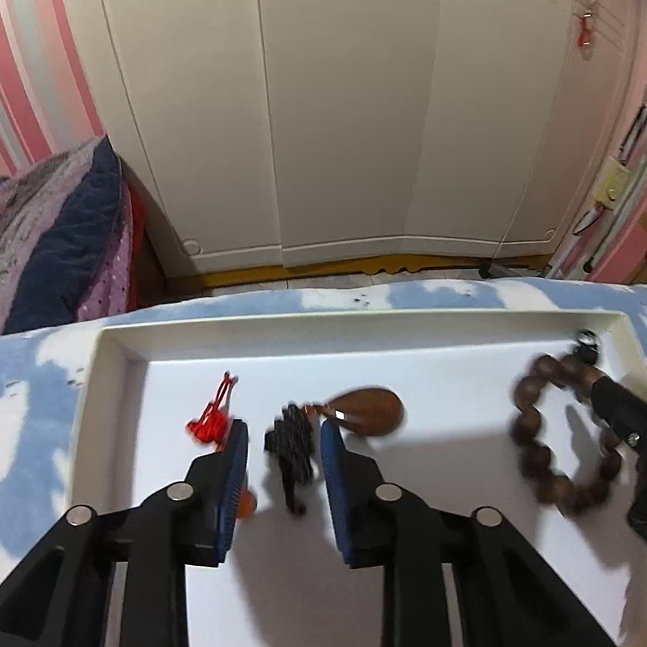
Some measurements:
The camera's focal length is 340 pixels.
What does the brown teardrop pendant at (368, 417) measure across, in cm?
2.1 cm
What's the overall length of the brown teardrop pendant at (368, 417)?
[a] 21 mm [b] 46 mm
[b]
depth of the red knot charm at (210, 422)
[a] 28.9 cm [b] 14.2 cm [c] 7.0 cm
[b]
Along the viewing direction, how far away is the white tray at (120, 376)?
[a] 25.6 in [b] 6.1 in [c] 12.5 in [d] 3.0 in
[b]
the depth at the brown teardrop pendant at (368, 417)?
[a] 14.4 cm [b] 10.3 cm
[a]
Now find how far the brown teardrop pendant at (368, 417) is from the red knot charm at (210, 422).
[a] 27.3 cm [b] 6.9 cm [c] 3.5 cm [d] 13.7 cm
[b]
